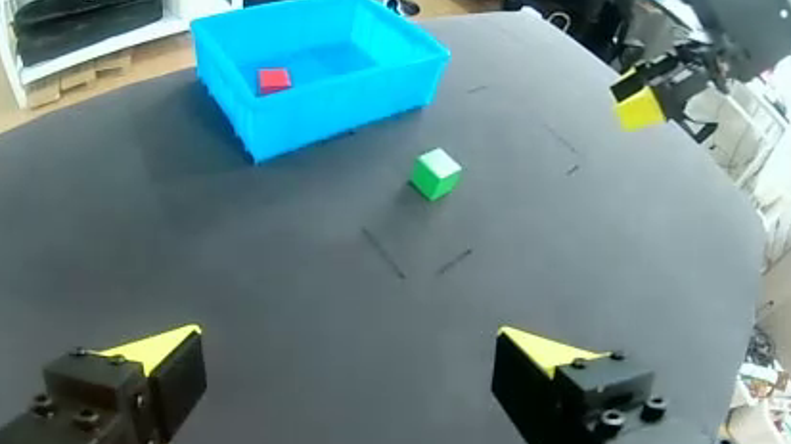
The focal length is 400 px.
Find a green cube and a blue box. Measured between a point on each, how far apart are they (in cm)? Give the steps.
Green cube: pixel (435, 173), depth ≈ 33.7 cm
Blue box: pixel (293, 110), depth ≈ 33.0 cm
Difference across the image ≈ 13.0 cm
Depth difference = 33.7 − 33.0 = 0.7 cm
Distance = √(difference across the image² + depth difference²) = √(13.0² + 0.7²) = 13.0 cm
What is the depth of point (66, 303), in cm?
23.5
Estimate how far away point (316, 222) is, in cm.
31.9
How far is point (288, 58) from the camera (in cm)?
46.3
